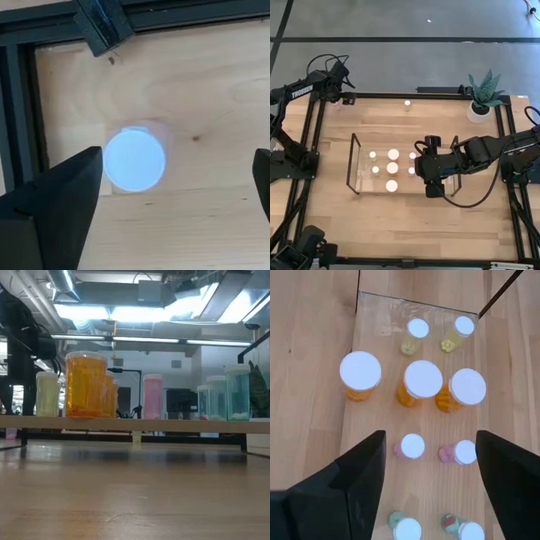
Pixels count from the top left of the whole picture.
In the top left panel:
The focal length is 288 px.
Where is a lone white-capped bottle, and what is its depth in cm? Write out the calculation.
Pixel: (135, 159)
Opposite edges: (132, 126), (136, 192)
Size in the image = √((136 - 132)² + (192 - 126)²) = 66 px
True size ≈ 2.7 cm
Depth = focal length · true size / size in the image = 288 · 2.7 / 66 = 11.8 cm
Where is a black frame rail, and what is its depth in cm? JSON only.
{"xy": [9, 120], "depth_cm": 16.9}
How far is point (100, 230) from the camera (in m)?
0.186
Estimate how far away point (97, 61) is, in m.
0.176
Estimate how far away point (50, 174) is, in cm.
8.1
